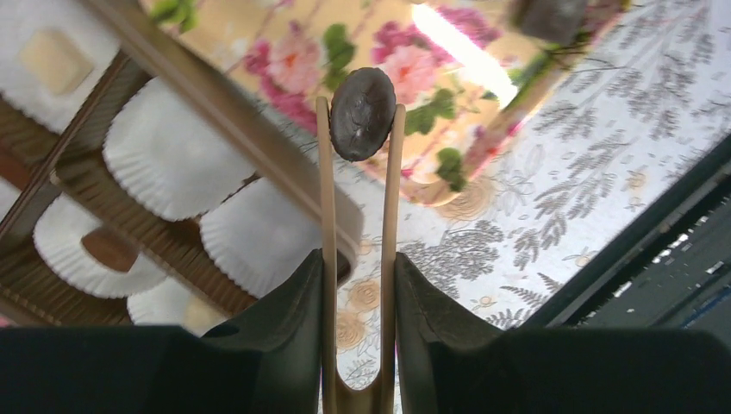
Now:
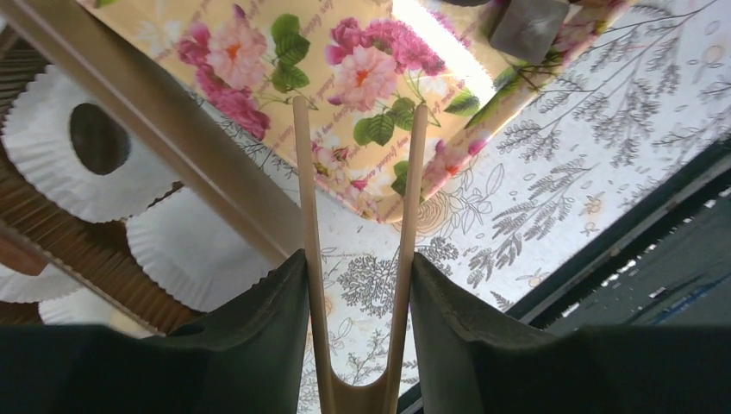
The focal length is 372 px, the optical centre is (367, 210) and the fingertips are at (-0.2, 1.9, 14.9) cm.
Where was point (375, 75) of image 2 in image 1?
[416, 70]
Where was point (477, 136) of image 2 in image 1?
[514, 119]
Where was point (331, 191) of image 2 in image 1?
[381, 180]
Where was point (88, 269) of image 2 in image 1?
[170, 261]
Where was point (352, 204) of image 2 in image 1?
[400, 191]
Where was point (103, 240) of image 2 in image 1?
[180, 237]
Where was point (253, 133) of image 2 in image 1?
[310, 130]
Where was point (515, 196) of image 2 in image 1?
[555, 175]
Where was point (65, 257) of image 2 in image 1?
[153, 250]
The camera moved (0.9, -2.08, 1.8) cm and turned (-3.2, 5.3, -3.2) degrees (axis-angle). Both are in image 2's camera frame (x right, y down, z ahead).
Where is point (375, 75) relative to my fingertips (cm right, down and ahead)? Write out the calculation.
Match in image 1: (416, 70)
Lens distortion: small
With the camera's turn undone = (416, 70) rotated by (3.2, -5.3, 3.2) degrees = (390, 49)
Parallax in y = 49 - 75 = -26 px
Pixels from centre = 49 - 210 = -161 px
Depth = (focal length × move down - pixels from centre × move ahead) / parallax = (372 × (-2.08) - (-161) × 1.8) / (-26) = (-773.76 - (-289.8)) / (-26) = -483.96 / (-26) = 18.6 cm
Right of the camera = (x - centre x) × depth / focal length = (375 - 367) × 18.6 / 372 = 0.4 cm
Down from the camera = (y - centre y) × depth / focal length = (75 - 210) × 18.6 / 372 = -6.8 cm
Offset = (right, down, depth) - fingertips = (0.4, -6.8, 18.6) - (-0.2, 1.9, 14.9) = (0.6, -8.7, 3.7) cm
Between the fingers? no
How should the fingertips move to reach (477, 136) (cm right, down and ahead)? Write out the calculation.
Match in image 1: (514, 119)
Lens distortion: small
With the camera's turn undone = (514, 119) rotated by (3.2, -5.3, 3.2) degrees = (483, 107)
Parallax in y = 107 - 136 = -29 px
Pixels from centre = 107 - 210 = -103 px
Depth = (focal length × move down - pixels from centre × move ahead) / parallax = (372 × (-2.08) - (-103) × 1.8) / (-29) = (-773.76 - (-185.4)) / (-29) = -588.36 / (-29) = 20.3 cm
Right of the camera = (x - centre x) × depth / focal length = (477 - 367) × 20.3 / 372 = 6.0 cm
Down from the camera = (y - centre y) × depth / focal length = (136 - 210) × 20.3 / 372 = -4.0 cm
Offset = (right, down, depth) - fingertips = (6.0, -4.0, 20.3) - (-0.2, 1.9, 14.9) = (6.2, -5.9, 5.4) cm
Between the fingers? no
